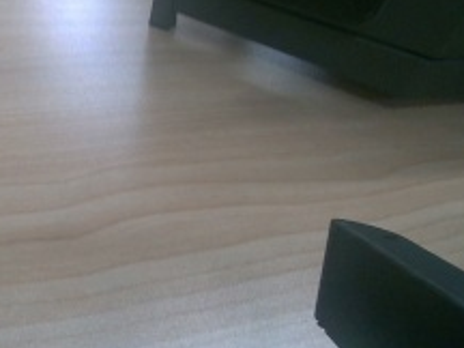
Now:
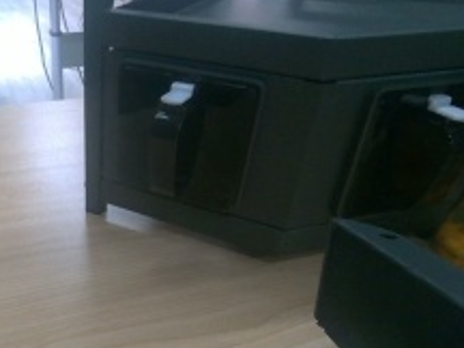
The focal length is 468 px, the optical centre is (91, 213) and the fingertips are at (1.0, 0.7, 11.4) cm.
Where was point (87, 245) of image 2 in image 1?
[149, 64]
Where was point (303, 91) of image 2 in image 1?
out of view
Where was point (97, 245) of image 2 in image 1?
[163, 65]
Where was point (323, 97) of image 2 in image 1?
out of view
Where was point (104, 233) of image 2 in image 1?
[172, 51]
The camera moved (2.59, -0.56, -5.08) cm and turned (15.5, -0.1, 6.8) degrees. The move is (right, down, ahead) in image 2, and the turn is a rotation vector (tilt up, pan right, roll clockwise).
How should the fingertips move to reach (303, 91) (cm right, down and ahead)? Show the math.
In image 1: out of view, so can't triangulate
Depth ≈ 20.4 cm
Right of the camera = (x − centre x) × depth / focal length = (303 − 91) × 20.4 / 468 = 9.2 cm
Down from the camera = (y − centre y) × depth / focal length = (91 − 213) × 20.4 / 468 = -5.3 cm
Offset = (right, down, depth) − fingertips = (9.2, -5.3, 20.4) − (1.0, 0.7, 11.4) = (8.2, -6.0, 9.0) cm
Between the fingers? no
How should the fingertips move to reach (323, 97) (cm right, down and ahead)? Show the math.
In image 1: out of view, so can't triangulate
Depth ≈ 20.2 cm
Right of the camera = (x − centre x) × depth / focal length = (323 − 91) × 20.2 / 468 = 10.0 cm
Down from the camera = (y − centre y) × depth / focal length = (97 − 213) × 20.2 / 468 = -5.0 cm
Offset = (right, down, depth) − fingertips = (10.0, -5.0, 20.2) − (1.0, 0.7, 11.4) = (9.0, -5.7, 8.8) cm
Between the fingers? no
